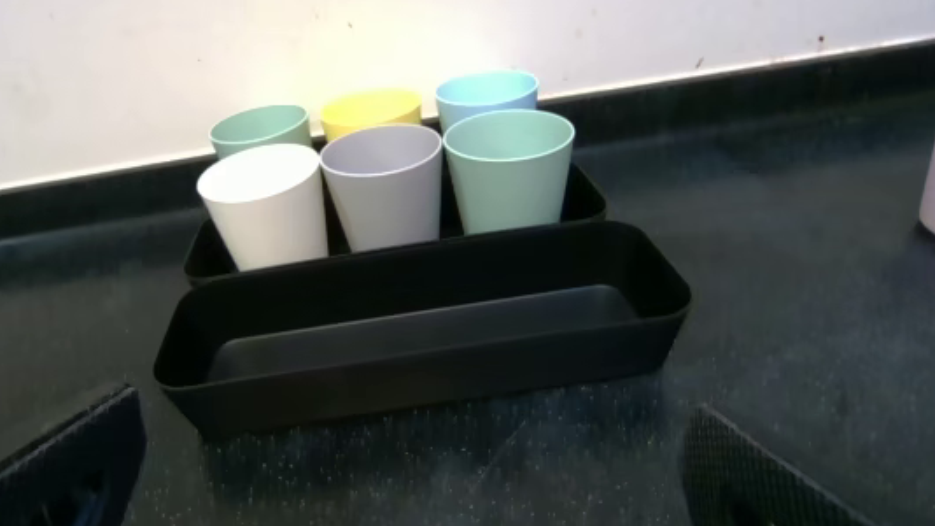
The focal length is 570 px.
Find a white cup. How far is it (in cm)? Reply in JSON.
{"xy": [267, 172], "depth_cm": 43.4}
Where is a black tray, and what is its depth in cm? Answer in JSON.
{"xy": [531, 307], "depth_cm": 38.8}
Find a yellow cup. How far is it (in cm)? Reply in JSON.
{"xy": [368, 109], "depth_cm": 51.9}
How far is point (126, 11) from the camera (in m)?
0.55
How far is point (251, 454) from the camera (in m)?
0.32
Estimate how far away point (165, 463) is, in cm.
32.2
